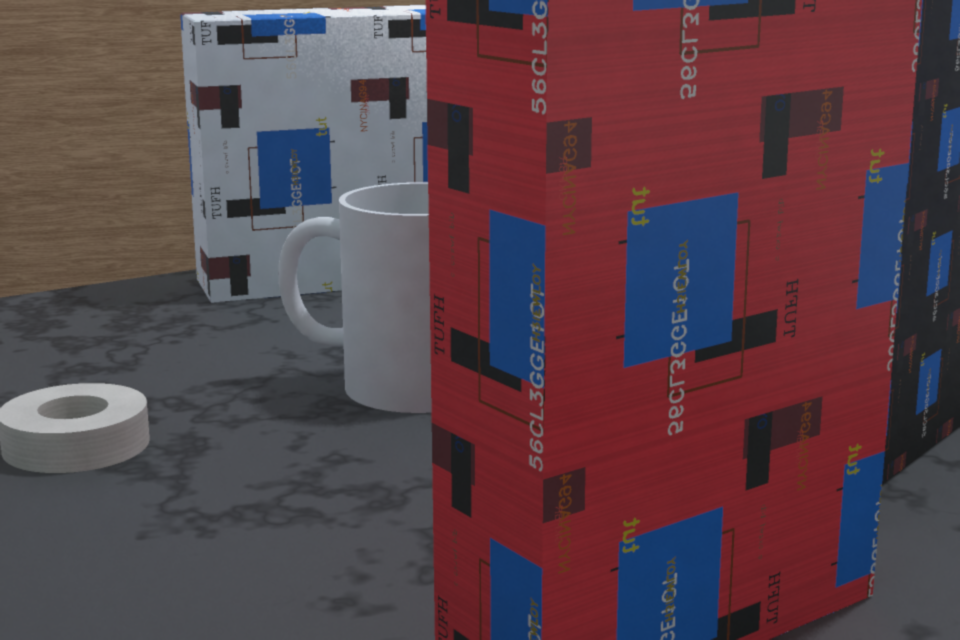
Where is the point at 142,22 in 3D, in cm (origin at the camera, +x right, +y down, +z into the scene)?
(-80.5, -71.0, 342.7)

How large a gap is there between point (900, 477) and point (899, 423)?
25mm

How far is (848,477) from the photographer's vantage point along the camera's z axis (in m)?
0.500

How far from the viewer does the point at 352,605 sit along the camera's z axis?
521 mm

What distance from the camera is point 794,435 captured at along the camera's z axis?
18.78 inches

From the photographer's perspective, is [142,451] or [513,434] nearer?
[513,434]

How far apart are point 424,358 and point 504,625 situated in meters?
0.272

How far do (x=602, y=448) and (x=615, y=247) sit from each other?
0.200 ft

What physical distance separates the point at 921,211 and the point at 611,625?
25.4 cm

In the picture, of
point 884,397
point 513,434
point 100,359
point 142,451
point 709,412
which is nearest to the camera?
point 513,434

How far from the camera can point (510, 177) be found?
402mm

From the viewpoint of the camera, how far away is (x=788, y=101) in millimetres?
438

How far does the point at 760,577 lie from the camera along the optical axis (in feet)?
1.588

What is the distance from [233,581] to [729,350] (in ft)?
0.698

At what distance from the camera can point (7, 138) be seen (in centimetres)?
345.3

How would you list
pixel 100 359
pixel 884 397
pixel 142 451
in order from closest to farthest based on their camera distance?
1. pixel 884 397
2. pixel 142 451
3. pixel 100 359

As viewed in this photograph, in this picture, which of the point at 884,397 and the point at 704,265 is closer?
the point at 704,265

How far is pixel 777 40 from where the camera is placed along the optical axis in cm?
42.9

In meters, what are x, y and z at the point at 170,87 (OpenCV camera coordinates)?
(-0.750, -0.563, 3.481)

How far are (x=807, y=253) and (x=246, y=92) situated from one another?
0.494 metres

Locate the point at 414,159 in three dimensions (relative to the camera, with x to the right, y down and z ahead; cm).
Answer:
(-4.2, -10.3, 91.8)

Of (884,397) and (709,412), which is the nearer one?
(709,412)

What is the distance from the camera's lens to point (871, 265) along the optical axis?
0.480m
